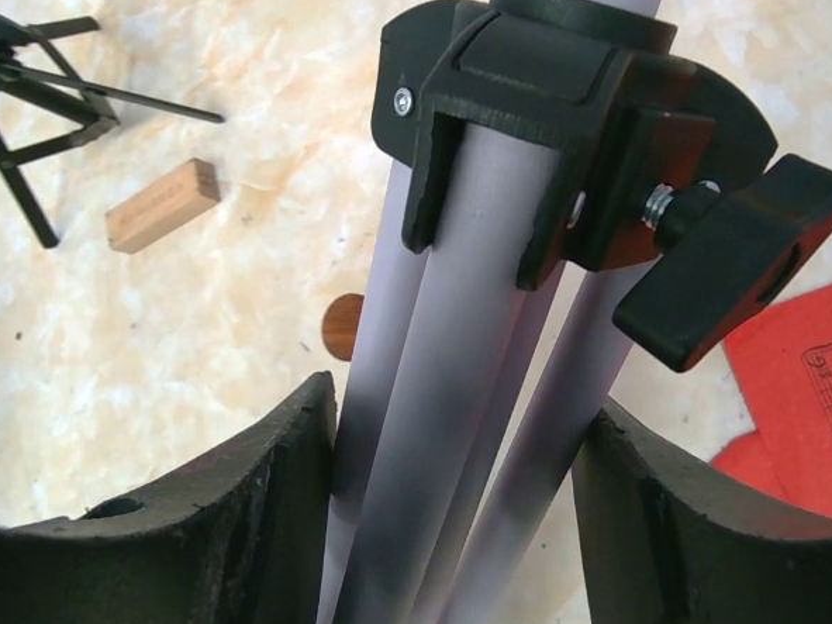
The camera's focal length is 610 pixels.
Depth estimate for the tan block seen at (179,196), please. The camera is 33.6 cm from the tan block seen at (179,196).
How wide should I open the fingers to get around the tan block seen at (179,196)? Approximately 2.8 cm.
